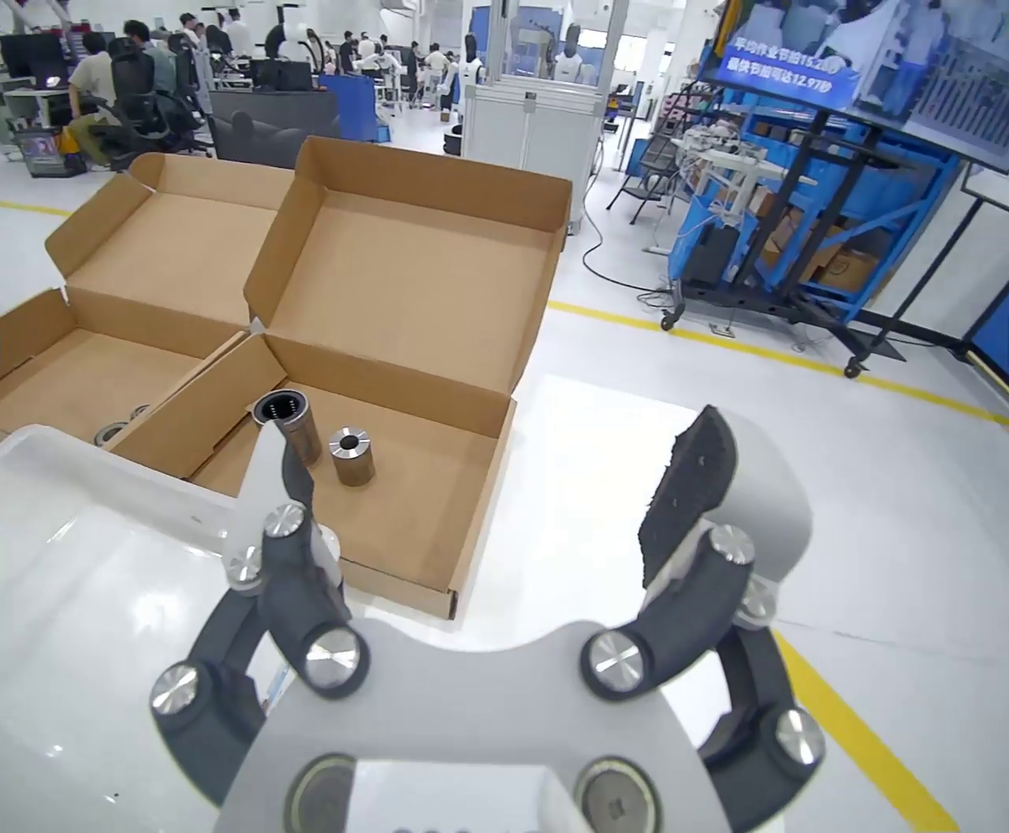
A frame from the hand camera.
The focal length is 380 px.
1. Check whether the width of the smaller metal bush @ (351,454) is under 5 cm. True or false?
true
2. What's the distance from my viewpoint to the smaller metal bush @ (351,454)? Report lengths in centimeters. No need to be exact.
35 cm
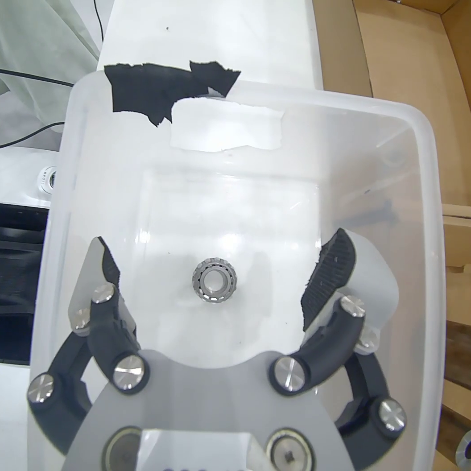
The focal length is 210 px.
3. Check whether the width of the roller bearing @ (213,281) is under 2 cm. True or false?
false
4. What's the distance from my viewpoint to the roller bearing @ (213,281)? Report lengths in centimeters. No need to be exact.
18 cm
